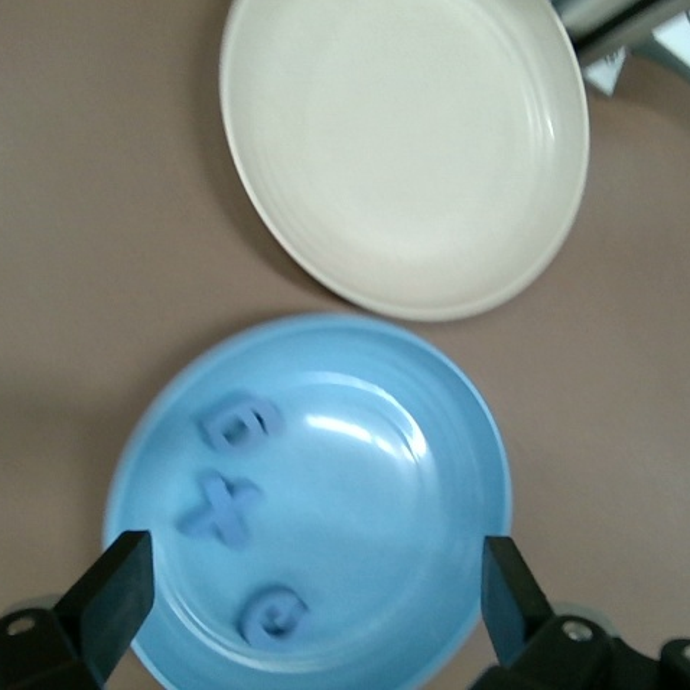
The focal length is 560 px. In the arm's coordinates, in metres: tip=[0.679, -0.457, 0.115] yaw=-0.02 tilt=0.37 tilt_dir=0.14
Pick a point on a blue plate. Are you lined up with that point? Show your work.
Blue plate: pixel (315, 477)
Spot straight below the gripper: (249, 472)
Offset right in the picture ~ 0.034 m
Offset up in the picture ~ -0.005 m
Picture right, in the arm's axes = (cos(yaw), sin(yaw)) = (cos(-0.02), sin(-0.02)) = (1.000, -0.020)
Picture up, in the arm's axes = (-sin(yaw), cos(yaw)) = (0.020, 1.000)
Move = offset right * picture right + offset up * picture up = 0.034 * (1.000, -0.020) + (-0.005) * (0.020, 1.000) = (0.034, -0.006) m
Target = tip + move = (0.679, -0.457) + (0.034, -0.006) = (0.713, -0.463) m
Length of the move = sqrt(0.034**2 + (-0.006)**2) = 0.035 m
Lined up (within 0.02 m)? 0.035 >= 0.02, so no
